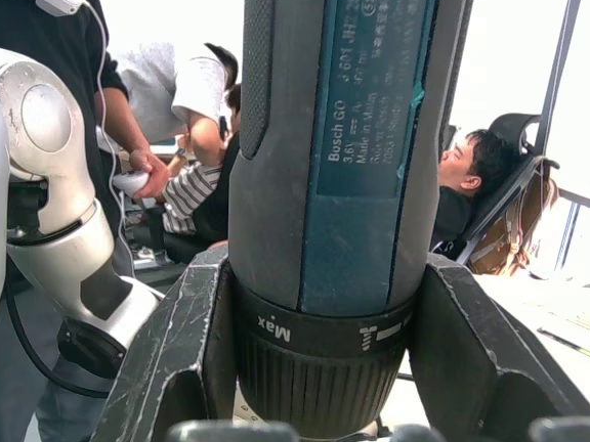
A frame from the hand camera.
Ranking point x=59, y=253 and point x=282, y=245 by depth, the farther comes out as point x=59, y=253.
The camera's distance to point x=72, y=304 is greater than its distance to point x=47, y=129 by 2 inches.
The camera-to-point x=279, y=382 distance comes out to 3 inches.
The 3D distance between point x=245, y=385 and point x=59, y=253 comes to 9 inches.
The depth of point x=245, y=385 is 3 inches.
